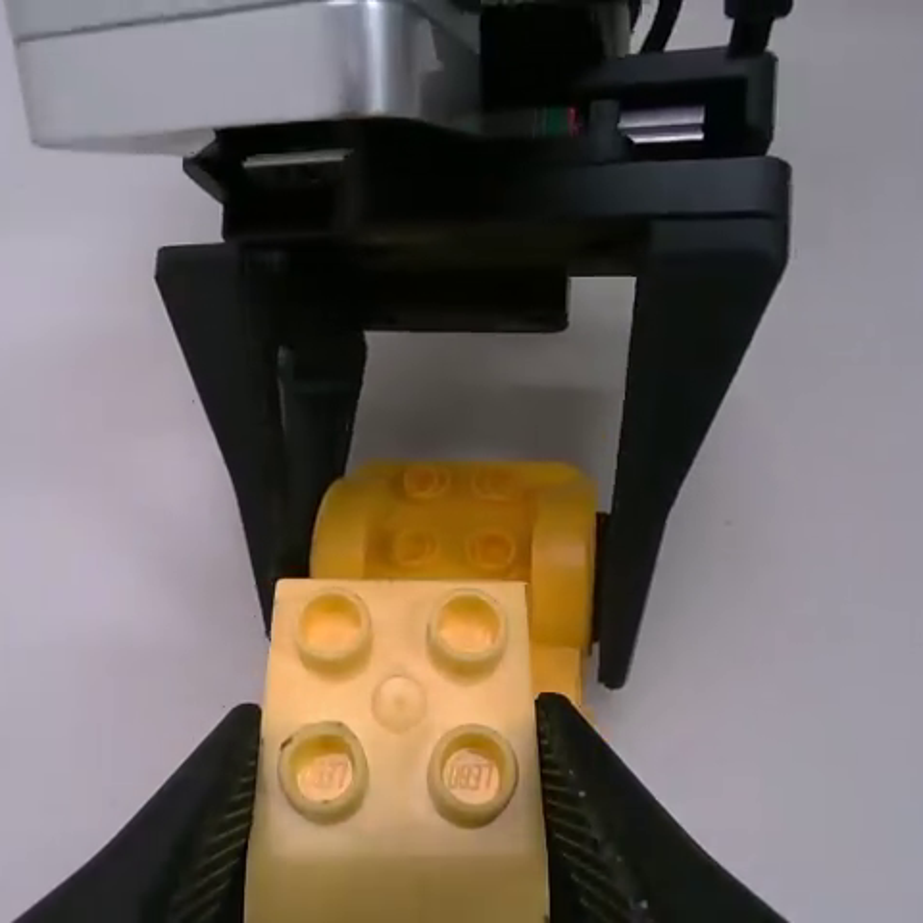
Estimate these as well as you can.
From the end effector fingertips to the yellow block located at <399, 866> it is 18 millimeters.
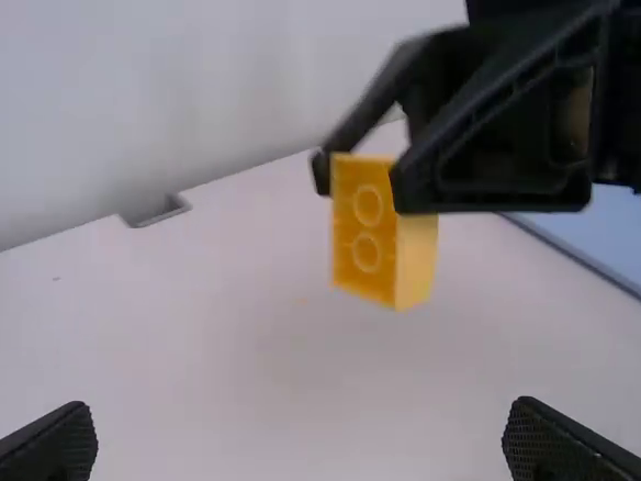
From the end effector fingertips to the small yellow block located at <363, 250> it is 64 millimeters.
